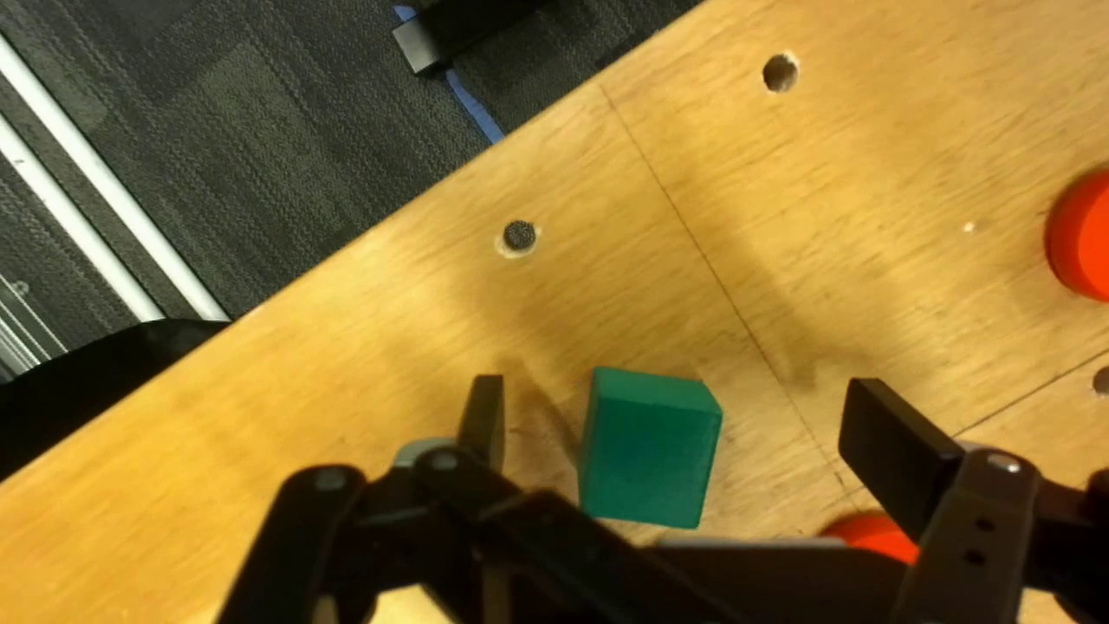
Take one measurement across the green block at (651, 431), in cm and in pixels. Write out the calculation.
Actual span: about 3.9 cm
Edge pixels: (638, 523), (659, 375)
Apparent span = sqrt((659 - 638)^2 + (523 - 375)^2) = 149 px
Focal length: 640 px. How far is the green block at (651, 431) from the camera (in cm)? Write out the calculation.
Depth = focal length * actual span / apparent span = 640 * 3.9 / 149 = 16.8 cm
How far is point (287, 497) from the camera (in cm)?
10.3
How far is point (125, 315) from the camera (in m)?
1.057
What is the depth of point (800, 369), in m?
0.181
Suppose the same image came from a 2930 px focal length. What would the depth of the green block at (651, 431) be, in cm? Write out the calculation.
Depth = focal length * actual span / apparent span = 2930 * 3.9 / 149 = 76.7 cm
